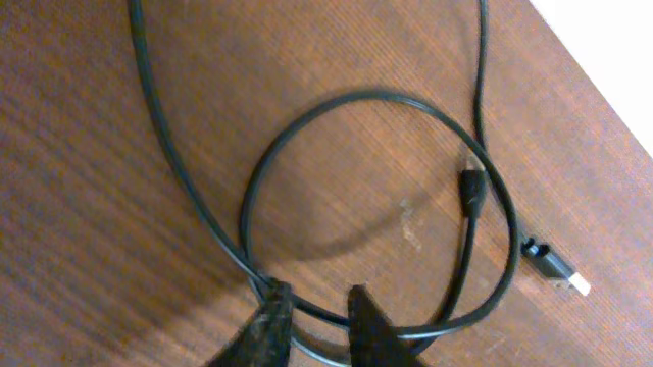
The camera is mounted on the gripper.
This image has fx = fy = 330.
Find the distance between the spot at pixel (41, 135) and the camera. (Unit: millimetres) 91 millimetres
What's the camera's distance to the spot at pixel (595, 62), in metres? 0.200 metres
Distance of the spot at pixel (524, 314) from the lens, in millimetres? 156 millimetres
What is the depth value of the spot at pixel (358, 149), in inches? 5.2 inches
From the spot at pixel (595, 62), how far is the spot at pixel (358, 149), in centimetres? 17.7 centimetres
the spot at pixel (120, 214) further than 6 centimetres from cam yes
